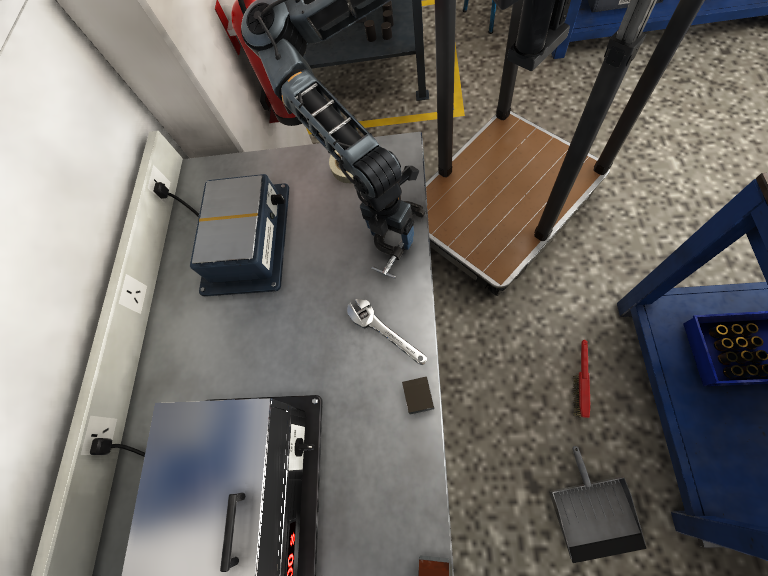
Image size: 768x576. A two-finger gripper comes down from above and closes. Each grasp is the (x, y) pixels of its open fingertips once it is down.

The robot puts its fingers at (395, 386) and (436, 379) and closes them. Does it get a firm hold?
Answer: Yes

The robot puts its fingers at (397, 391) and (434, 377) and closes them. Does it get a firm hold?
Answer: Yes

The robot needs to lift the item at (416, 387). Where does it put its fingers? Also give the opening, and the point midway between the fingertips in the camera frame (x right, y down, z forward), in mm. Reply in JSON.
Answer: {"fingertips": [[401, 400], [435, 392]], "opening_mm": 70, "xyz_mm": [68, 214, 800]}

